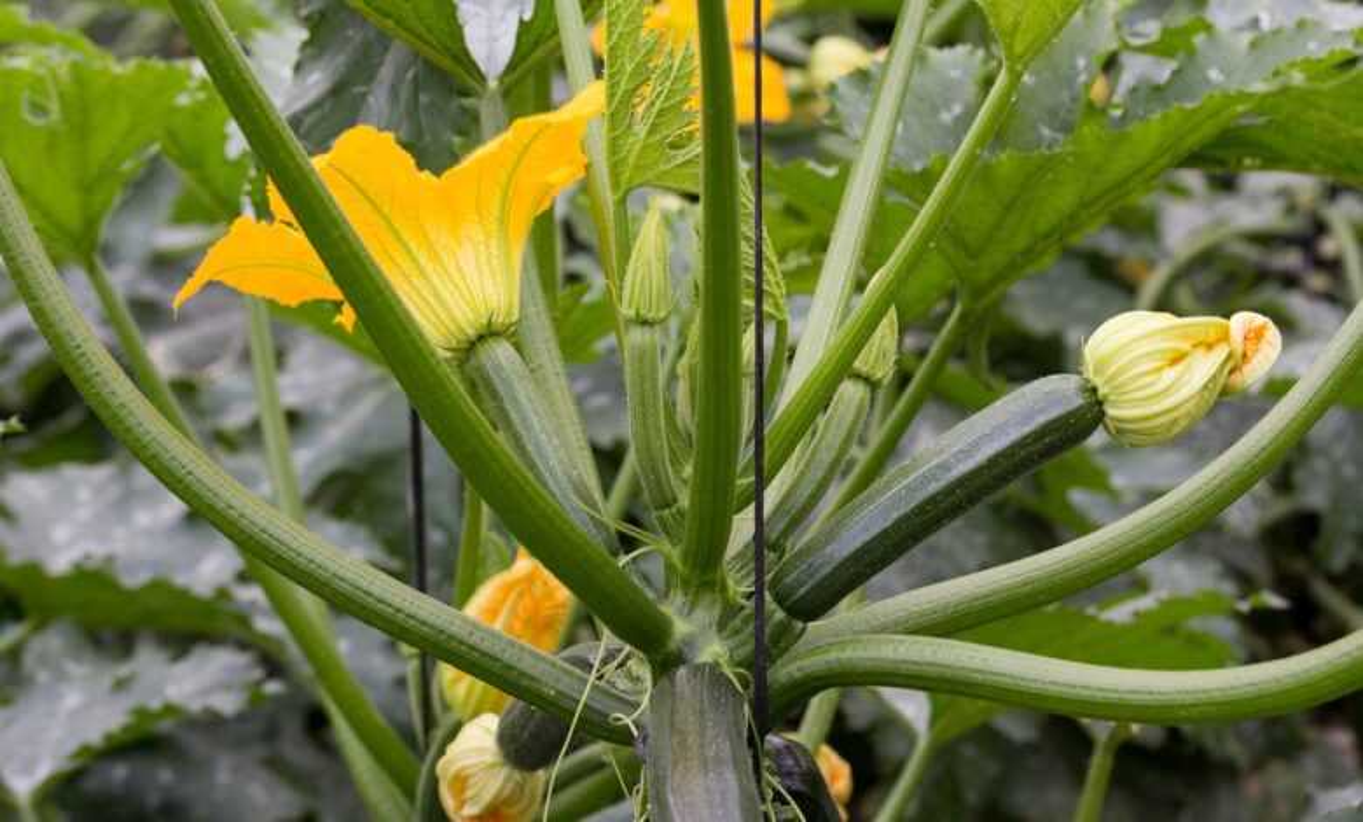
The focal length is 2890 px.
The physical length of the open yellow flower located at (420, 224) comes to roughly 6.3 inches.
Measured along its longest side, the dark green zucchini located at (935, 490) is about 5.5 inches.
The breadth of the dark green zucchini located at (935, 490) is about 1.0 inches.
